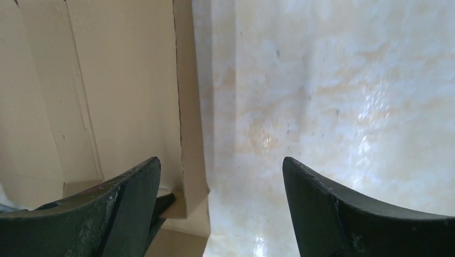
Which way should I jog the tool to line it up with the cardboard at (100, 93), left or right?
Left.
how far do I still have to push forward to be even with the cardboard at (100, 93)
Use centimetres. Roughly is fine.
17 cm.
